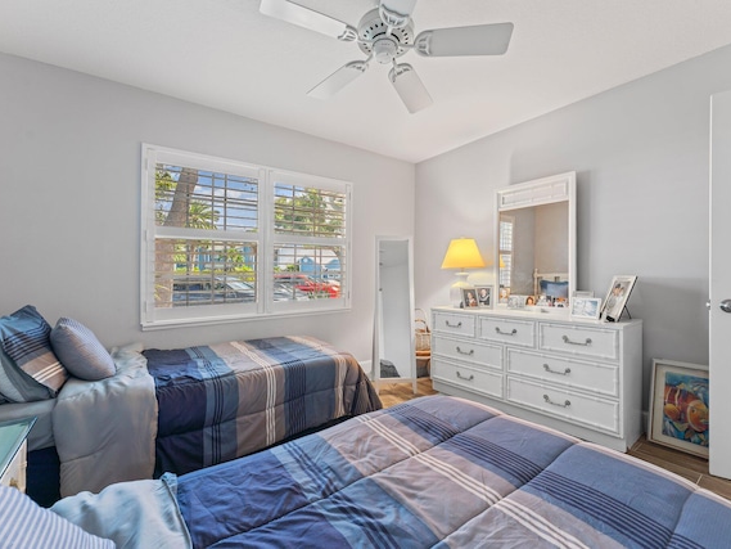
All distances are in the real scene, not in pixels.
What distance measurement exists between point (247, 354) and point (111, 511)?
1.81 metres

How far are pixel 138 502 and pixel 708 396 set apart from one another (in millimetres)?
3000

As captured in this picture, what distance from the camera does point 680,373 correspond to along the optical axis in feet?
7.60

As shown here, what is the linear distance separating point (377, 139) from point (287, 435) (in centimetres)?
283

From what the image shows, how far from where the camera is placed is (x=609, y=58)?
2226mm

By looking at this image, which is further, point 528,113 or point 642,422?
point 528,113

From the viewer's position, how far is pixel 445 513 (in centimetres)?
86

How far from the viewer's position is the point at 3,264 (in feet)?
7.30

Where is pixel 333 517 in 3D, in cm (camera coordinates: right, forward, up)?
(-8, 85, -59)

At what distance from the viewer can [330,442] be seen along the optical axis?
121cm

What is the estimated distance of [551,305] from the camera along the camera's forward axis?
2.92 metres

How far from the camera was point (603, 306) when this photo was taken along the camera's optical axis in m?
2.52

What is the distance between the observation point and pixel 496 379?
288 centimetres

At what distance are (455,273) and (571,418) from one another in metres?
1.79

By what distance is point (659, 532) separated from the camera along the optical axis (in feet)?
2.54

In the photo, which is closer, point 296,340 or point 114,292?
point 114,292

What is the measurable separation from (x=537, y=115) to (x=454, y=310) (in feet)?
6.06

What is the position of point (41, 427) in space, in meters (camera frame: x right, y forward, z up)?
(-1.47, 1.59, -0.69)

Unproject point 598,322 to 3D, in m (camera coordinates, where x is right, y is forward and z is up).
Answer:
(1.58, 2.38, -0.32)

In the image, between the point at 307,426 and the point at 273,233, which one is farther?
the point at 273,233

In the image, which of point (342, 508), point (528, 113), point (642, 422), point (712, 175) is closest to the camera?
point (342, 508)

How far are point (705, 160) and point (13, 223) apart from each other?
174 inches

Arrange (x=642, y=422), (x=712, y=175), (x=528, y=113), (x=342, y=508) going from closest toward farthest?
(x=342, y=508)
(x=712, y=175)
(x=642, y=422)
(x=528, y=113)
